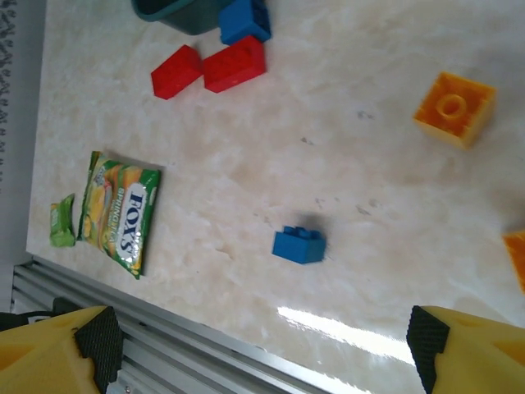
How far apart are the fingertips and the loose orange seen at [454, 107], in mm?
173
